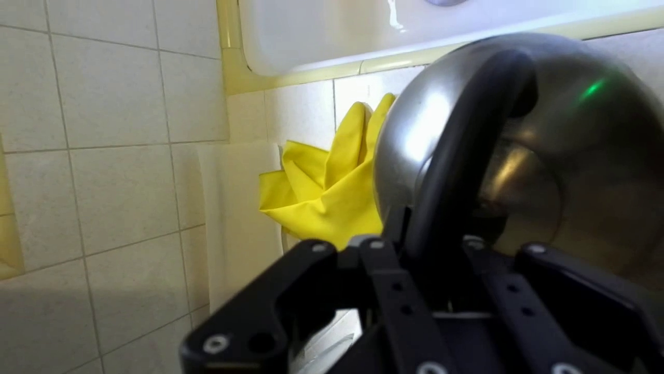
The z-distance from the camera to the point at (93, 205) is 39.6 cm.
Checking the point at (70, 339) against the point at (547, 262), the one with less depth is the point at (547, 262).
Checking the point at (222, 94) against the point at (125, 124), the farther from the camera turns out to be the point at (222, 94).
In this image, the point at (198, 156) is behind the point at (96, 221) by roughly 9.8 cm.
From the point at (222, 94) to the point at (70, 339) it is 33.5 cm.
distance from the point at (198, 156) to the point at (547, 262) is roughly 45.8 cm
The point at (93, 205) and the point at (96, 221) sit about 1.7 cm from each other.
